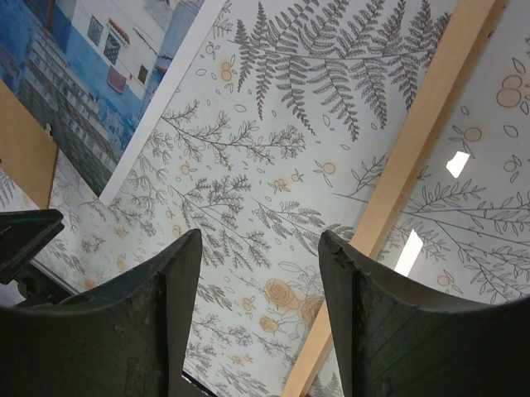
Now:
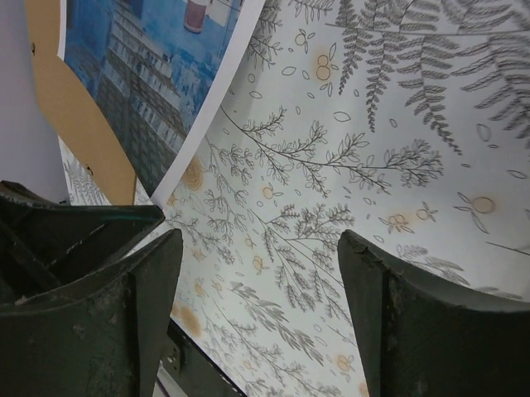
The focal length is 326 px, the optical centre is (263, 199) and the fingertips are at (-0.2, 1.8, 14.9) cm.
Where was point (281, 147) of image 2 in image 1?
[196, 132]
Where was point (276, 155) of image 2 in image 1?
[191, 138]
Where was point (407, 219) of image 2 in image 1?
[285, 182]
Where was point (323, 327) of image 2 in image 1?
[231, 277]
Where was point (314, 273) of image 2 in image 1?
[222, 232]
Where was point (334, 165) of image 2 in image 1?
[236, 144]
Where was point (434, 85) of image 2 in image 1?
[297, 88]
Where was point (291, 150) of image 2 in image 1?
[203, 134]
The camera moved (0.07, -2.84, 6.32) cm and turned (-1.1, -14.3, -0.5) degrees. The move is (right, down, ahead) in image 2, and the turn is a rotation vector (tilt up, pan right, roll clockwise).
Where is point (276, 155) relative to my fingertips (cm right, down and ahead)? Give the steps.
Same point in image 1: (191, 138)
Lens distortion: small
With the camera's turn undone = (191, 138) rotated by (1.1, 14.3, 0.5) degrees = (274, 133)
Parallax in y = 133 - 155 = -22 px
Pixels from centre = 133 - 199 = -66 px
Depth = (focal length * move down - pixels from centre * move ahead) / parallax = (326 * (-2.84) - (-66) * 6.32) / (-22) = (-925.84 - (-417.12)) / (-22) = -508.72 / (-22) = 23.1 cm
Right of the camera = (x - centre x) * depth / focal length = (276 - 263) * 23.1 / 326 = 0.9 cm
Down from the camera = (y - centre y) * depth / focal length = (155 - 199) * 23.1 / 326 = -3.1 cm
From the fingertips = (right, down, depth) - fingertips = (0.9, -3.1, 23.1) - (-0.2, 1.8, 14.9) = (1.1, -4.9, 8.2) cm
If I closed now, would that point be between the fingertips? no
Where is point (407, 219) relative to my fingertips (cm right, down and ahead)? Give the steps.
Same point in image 1: (285, 182)
Lens distortion: small
With the camera's turn undone = (285, 182) rotated by (1.1, 14.3, 0.5) degrees = (370, 175)
Parallax in y = 175 - 219 = -44 px
Pixels from centre = 175 - 199 = -24 px
Depth = (focal length * move down - pixels from centre * move ahead) / parallax = (326 * (-2.84) - (-24) * 6.32) / (-44) = (-925.84 - (-151.68)) / (-44) = -774.16 / (-44) = 17.6 cm
Right of the camera = (x - centre x) * depth / focal length = (407 - 263) * 17.6 / 326 = 7.8 cm
Down from the camera = (y - centre y) * depth / focal length = (219 - 199) * 17.6 / 326 = 1.1 cm
From the fingertips = (right, down, depth) - fingertips = (7.8, 1.1, 17.6) - (-0.2, 1.8, 14.9) = (8.0, -0.7, 2.7) cm
If I closed now, would that point be between the fingertips? no
